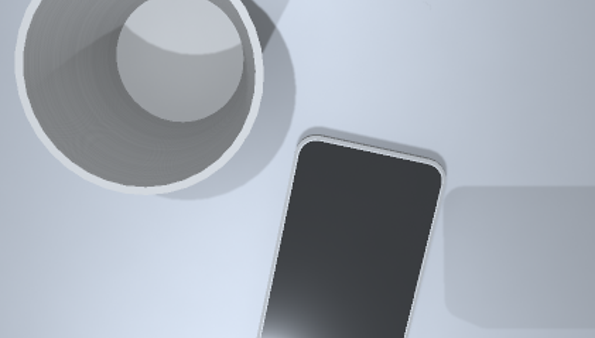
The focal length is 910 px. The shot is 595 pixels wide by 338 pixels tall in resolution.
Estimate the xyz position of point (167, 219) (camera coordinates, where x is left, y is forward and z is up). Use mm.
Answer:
(62, 433, -24)

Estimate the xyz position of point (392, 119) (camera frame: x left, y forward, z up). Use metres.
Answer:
(-0.043, 0.418, 0.023)

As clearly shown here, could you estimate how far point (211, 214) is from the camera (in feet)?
1.413

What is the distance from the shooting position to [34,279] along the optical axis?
1.449 feet

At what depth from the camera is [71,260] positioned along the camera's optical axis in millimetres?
439

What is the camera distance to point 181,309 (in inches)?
17.33

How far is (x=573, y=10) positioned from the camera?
40.5 centimetres

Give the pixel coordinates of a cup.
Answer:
(139, 68)

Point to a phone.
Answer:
(342, 289)

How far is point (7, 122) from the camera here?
428 mm

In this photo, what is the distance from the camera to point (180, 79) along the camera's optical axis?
0.416 meters

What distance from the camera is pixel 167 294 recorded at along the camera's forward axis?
0.439 m
